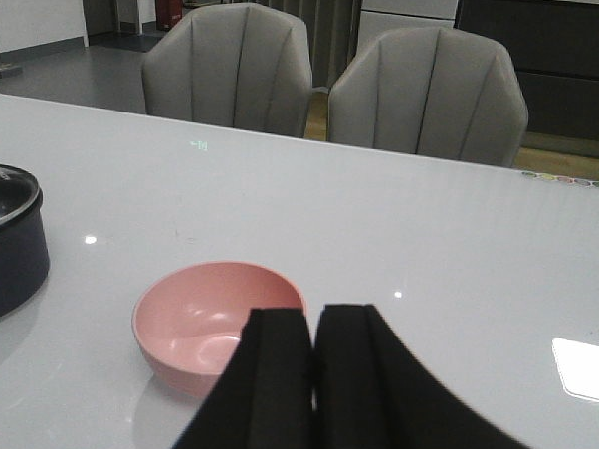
depth at pixel (277, 143)	0.877m
depth gap pixel (393, 91) vs pixel (256, 312)	1.160m
pixel (463, 116) distance from viewpoint	1.236m
distance from pixel (256, 312) to pixel (393, 91)	1.244m
camera range to pixel (568, 383)	0.425m
pixel (301, 143) distance from viewpoint	0.886m
depth of pixel (369, 77)	1.248m
